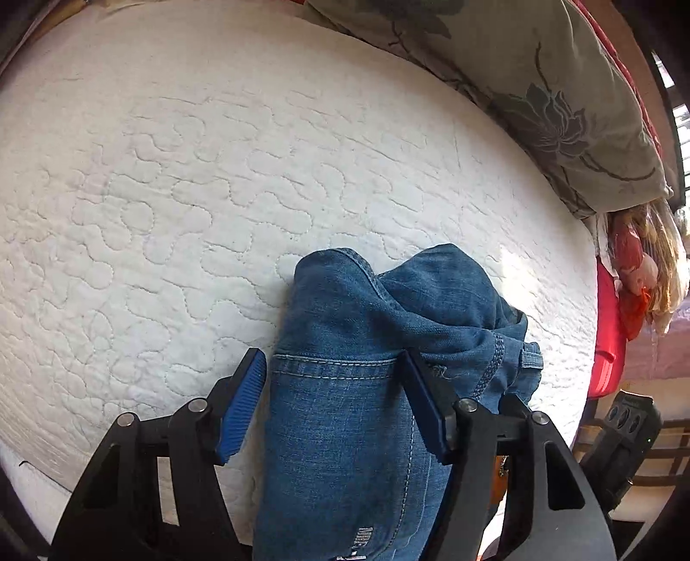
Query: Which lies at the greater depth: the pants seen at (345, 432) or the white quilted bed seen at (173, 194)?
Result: white quilted bed
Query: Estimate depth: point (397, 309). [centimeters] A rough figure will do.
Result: 12
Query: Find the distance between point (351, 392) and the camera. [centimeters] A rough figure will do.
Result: 10
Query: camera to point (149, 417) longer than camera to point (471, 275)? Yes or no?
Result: no
